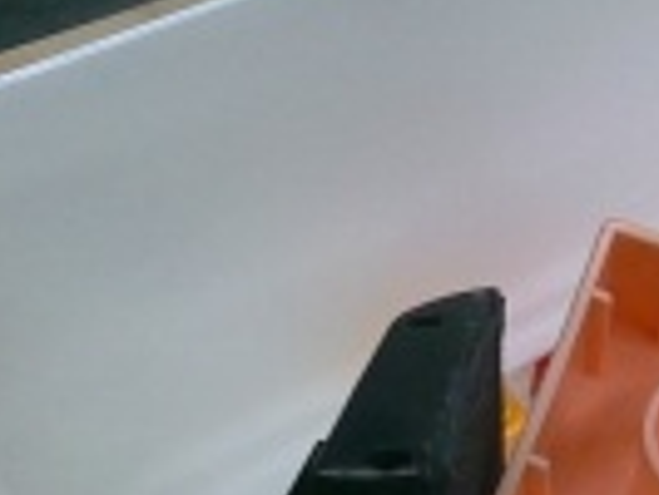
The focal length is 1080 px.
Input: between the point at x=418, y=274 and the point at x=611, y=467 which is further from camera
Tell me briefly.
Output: It's the point at x=418, y=274.
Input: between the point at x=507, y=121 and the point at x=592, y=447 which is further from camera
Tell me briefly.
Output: It's the point at x=507, y=121.
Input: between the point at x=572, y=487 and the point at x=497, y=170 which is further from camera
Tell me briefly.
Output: It's the point at x=497, y=170.
